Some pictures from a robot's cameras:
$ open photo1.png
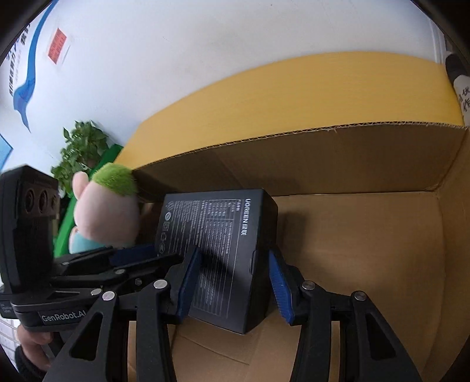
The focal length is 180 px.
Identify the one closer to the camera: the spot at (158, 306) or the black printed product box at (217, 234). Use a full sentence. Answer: Comparing the spot at (158, 306) with the black printed product box at (217, 234), the nearer to the camera is the spot at (158, 306).
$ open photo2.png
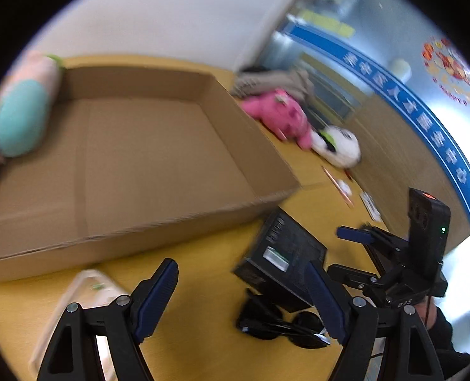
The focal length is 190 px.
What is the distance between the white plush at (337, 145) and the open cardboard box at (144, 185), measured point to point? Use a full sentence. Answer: A string stretched from the white plush at (337, 145) to the open cardboard box at (144, 185) would measure 21.9 in.
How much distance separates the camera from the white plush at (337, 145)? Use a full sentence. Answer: The white plush at (337, 145) sits 21.4 in from the camera.
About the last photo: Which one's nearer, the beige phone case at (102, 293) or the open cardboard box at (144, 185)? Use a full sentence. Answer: Of the open cardboard box at (144, 185) and the beige phone case at (102, 293), the one nearer the lens is the beige phone case.
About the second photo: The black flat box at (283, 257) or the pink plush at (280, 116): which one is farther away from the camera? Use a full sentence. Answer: Of the black flat box at (283, 257) and the pink plush at (280, 116), the camera is farther from the pink plush.
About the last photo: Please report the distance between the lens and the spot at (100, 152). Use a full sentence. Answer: The spot at (100, 152) is at a depth of 8.8 in.
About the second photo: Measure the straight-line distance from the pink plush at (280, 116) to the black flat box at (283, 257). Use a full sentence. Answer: Taking depth into account, the pink plush at (280, 116) and the black flat box at (283, 257) are 15.2 in apart.
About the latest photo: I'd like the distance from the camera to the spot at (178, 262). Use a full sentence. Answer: The distance from the camera to the spot at (178, 262) comes out to 7.6 in.
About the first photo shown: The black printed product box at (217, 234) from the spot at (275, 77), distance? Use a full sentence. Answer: The distance of the black printed product box at (217, 234) from the spot at (275, 77) is about 15.9 in.
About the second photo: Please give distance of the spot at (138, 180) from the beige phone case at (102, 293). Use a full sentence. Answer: The actual distance between the spot at (138, 180) and the beige phone case at (102, 293) is close to 5.7 in.
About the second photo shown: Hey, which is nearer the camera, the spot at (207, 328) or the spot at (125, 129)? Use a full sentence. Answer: Between the spot at (207, 328) and the spot at (125, 129), the lens is nearest to the spot at (207, 328).
